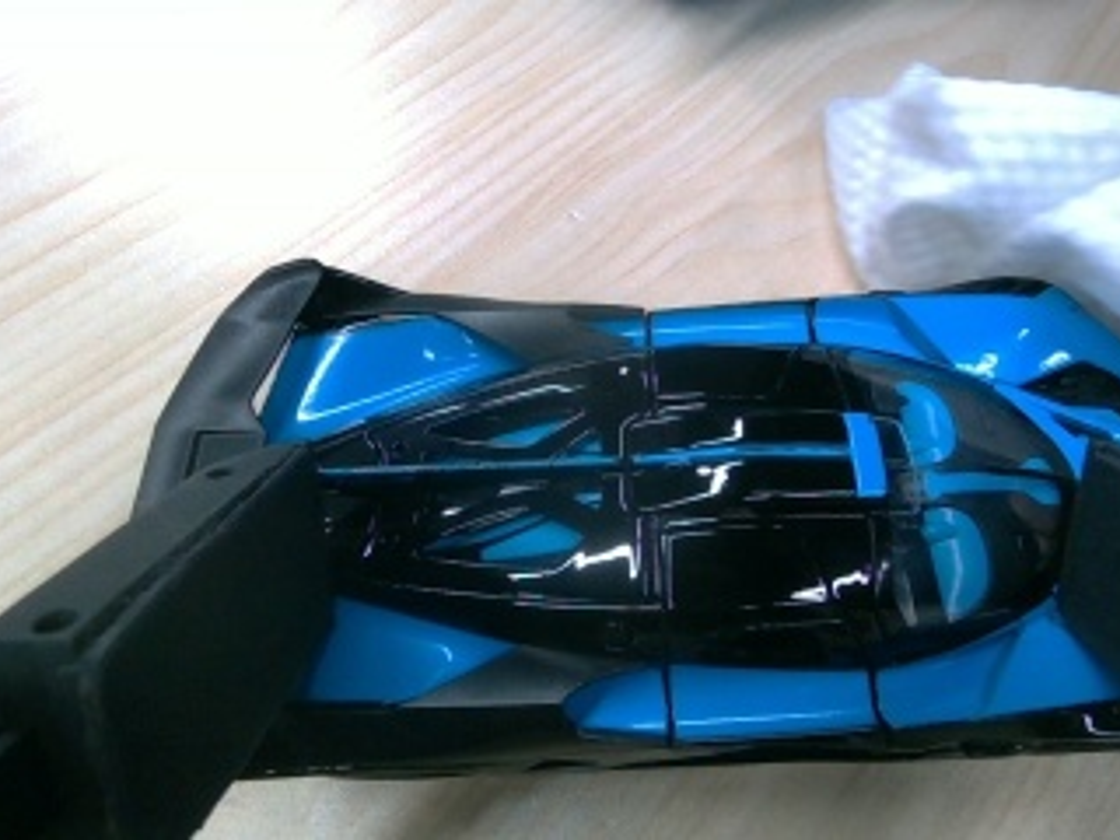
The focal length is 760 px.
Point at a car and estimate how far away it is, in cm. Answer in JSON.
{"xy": [698, 516], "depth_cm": 8.7}
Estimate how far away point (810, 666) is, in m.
0.09
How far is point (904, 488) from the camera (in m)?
0.10
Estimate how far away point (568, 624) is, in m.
0.09
